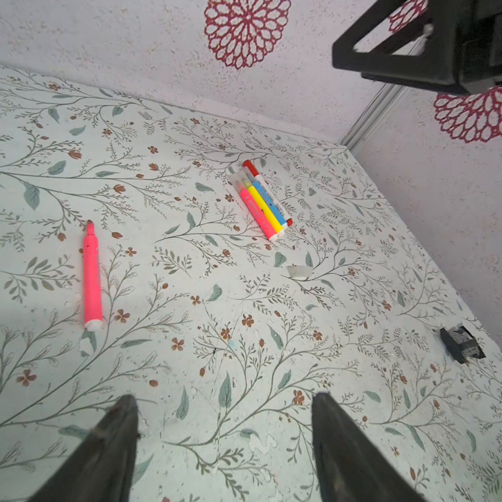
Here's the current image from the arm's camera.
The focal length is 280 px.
left or right from the jaws to the uncapped pink pen = left
camera-to-uncapped pink pen distance = 28 centimetres
